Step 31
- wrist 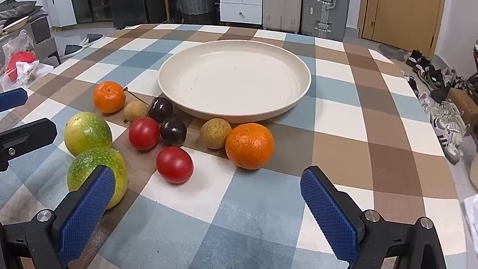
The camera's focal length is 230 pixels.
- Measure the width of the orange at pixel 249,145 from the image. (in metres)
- From the image, the width of the orange at pixel 249,145 is estimated at 0.045 metres.
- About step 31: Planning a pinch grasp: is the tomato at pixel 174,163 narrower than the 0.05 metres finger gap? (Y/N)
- Y
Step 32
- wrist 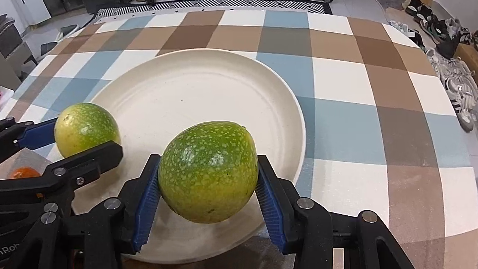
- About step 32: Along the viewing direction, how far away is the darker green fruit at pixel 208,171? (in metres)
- The distance from the camera to the darker green fruit at pixel 208,171 comes out to 0.092 metres.
